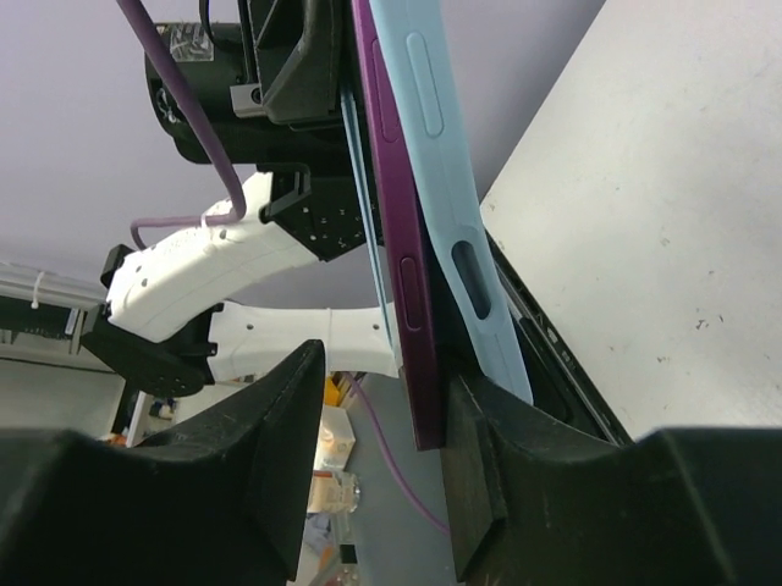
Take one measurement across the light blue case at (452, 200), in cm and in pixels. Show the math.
True span ≈ 1.1 cm
Endpoints: (422, 208), (475, 195)
Span in pixels = √((475 − 422)² + (208 − 195)²) = 55 px
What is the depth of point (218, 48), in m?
0.23
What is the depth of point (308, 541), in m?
2.29
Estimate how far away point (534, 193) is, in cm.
60.0
